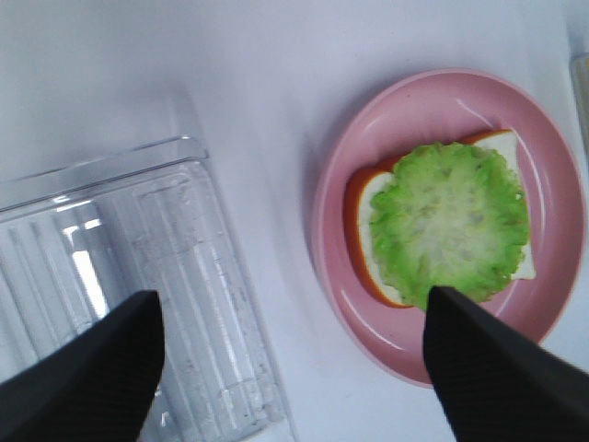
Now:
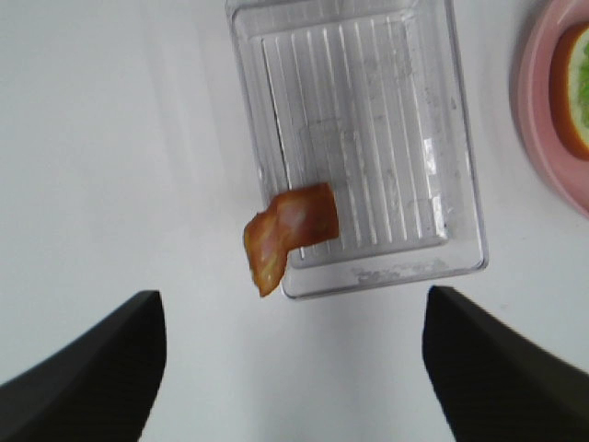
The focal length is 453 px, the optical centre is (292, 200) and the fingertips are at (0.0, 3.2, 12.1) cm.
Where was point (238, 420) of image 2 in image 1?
out of view
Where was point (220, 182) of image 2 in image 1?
out of view
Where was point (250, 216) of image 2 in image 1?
out of view
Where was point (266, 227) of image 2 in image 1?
out of view
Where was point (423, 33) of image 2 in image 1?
[201, 197]
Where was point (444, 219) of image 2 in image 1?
[262, 400]
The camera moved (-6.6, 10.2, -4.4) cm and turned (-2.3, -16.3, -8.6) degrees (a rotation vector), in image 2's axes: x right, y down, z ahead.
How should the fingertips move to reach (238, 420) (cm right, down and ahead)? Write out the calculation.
Match in image 1: out of view, so can't triangulate
Depth ≈ 34.6 cm
Right of the camera ≈ -4.1 cm
Down from the camera ≈ 16.6 cm
From the fingertips = (right, down, depth) - fingertips = (-4.1, 16.6, 34.6) - (0.0, 3.2, 12.1) = (-4.1, 13.4, 22.5) cm
Would closing now pinch that exact spot? no
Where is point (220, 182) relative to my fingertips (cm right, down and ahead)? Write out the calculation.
Match in image 1: out of view, so can't triangulate
Depth ≈ 32.7 cm
Right of the camera = (x - centre x) * depth / focal length = (220 - 292) * 32.7 / 453 = -5.2 cm
Down from the camera = (y - centre y) * depth / focal length = (182 - 200) * 32.7 / 453 = -1.3 cm
From the fingertips = (right, down, depth) - fingertips = (-5.2, -1.3, 32.7) - (0.0, 3.2, 12.1) = (-5.2, -4.5, 20.6) cm
Would closing now pinch that exact spot? no
